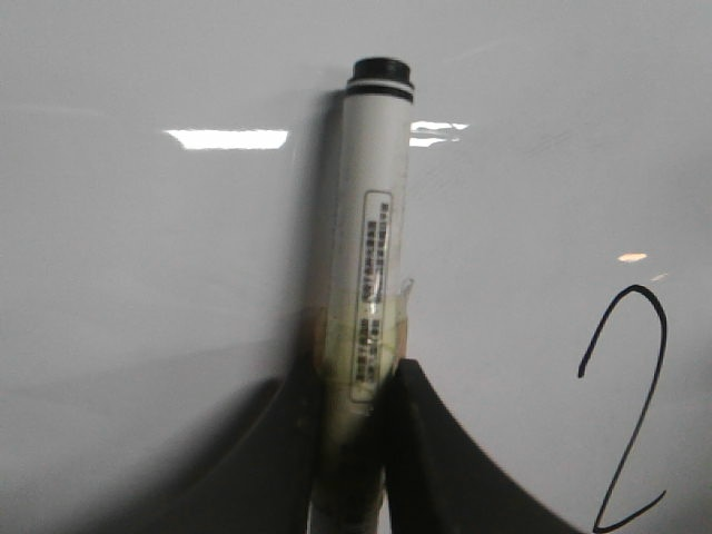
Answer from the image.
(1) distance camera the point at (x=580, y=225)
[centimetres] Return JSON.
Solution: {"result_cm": 15.4}
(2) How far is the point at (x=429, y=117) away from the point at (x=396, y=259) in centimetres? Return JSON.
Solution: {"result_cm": 4.2}
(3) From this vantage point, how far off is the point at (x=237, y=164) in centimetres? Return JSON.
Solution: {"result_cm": 10.9}
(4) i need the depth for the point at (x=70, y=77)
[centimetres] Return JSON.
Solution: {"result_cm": 9.4}
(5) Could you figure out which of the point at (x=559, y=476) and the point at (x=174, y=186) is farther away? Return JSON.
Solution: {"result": "point at (x=559, y=476)"}
